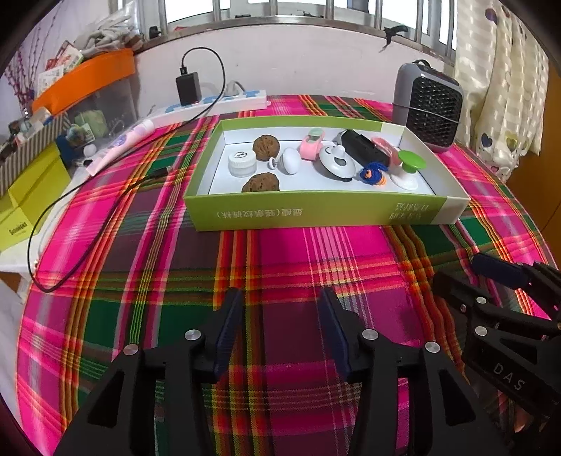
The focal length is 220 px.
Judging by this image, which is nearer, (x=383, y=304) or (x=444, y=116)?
(x=383, y=304)

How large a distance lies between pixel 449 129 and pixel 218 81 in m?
0.516

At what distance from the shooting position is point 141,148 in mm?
278

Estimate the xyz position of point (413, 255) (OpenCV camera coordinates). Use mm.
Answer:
(101, 13, 142)

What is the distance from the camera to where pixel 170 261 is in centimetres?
14.3

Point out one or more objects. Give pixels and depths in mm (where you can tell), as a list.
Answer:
- white knob (290,161): 191 mm
- pink toy (311,146): 203 mm
- long black cable (29,252)
- white jar (241,161): 186 mm
- black block (364,147): 205 mm
- orange-lidded bin (87,81)

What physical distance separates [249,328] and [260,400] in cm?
4.3

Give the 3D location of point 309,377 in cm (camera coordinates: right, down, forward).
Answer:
(1.5, 7.3, 9.6)

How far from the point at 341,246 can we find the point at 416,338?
0.272 ft

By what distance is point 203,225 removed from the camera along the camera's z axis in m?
0.153

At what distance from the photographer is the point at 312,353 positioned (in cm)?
10.5

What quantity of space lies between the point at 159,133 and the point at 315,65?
40.9 cm

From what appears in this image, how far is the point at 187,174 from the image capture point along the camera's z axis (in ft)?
0.688

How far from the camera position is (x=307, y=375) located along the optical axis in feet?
0.318

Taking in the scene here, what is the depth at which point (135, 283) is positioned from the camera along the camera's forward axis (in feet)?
0.430

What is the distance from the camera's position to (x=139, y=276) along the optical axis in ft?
0.442

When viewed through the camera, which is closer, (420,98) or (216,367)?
(216,367)

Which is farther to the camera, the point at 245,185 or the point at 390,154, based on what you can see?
the point at 390,154
